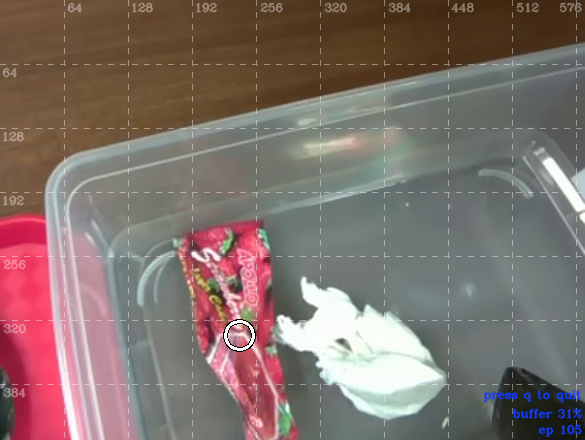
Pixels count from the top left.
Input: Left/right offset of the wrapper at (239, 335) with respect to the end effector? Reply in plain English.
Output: Seen from the wrist camera, the wrapper at (239, 335) is offset from the fingertips by 0.8 cm to the left.
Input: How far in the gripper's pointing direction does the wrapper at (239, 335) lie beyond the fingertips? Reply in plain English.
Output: The approach depth from the fingertips to the wrapper at (239, 335) is about 15.4 cm.
